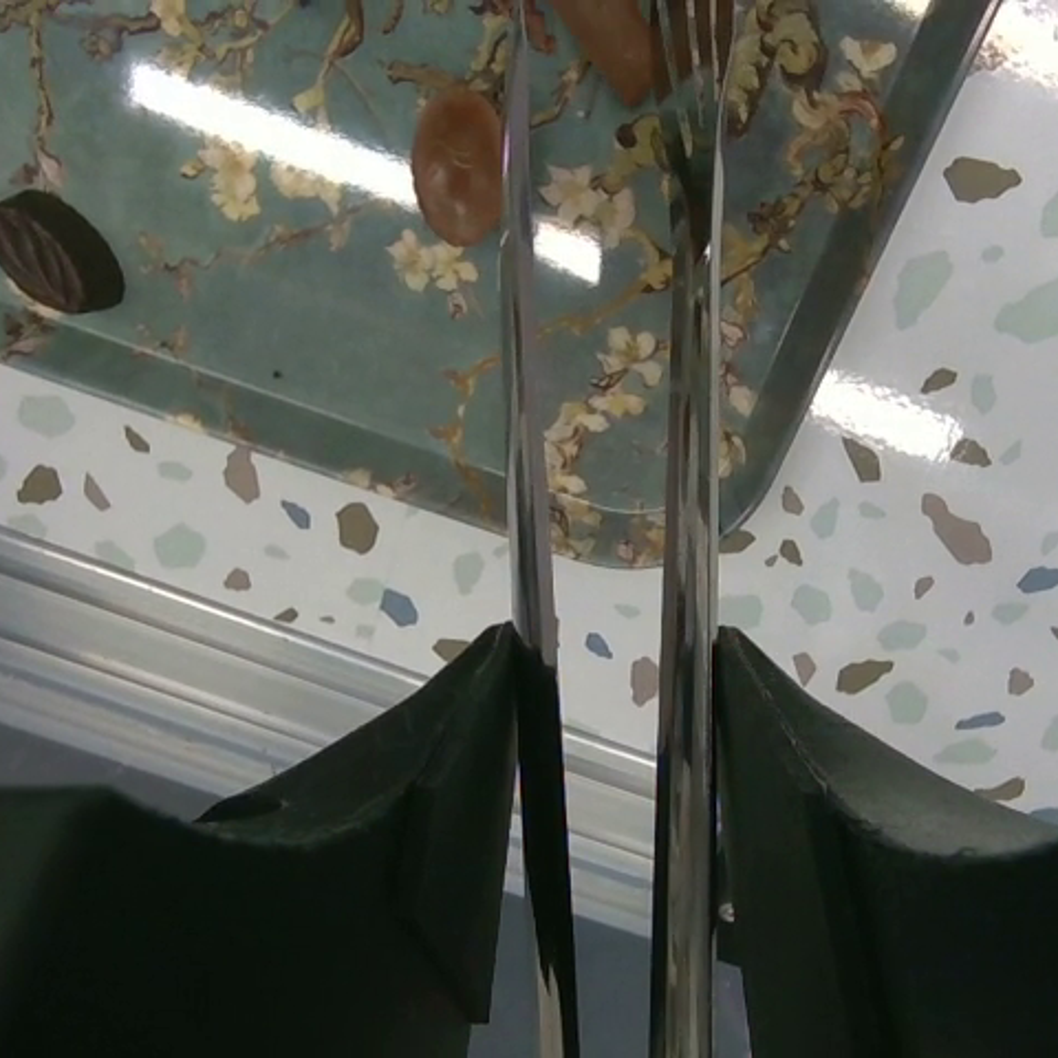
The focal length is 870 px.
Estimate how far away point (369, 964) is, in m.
0.06
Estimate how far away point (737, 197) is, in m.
0.23
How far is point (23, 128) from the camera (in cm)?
23.2
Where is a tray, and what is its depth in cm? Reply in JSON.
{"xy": [294, 320], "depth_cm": 25.1}
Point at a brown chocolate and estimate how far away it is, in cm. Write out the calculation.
Location: (40, 241)
Endpoints: (20, 289), (87, 222)
Apparent size = √((87 − 20)² + (289 − 222)²) = 95 px
Actual size ≈ 2.6 cm
Distance = focal length × actual size / apparent size = 870 × 2.6 / 95 = 23.8 cm
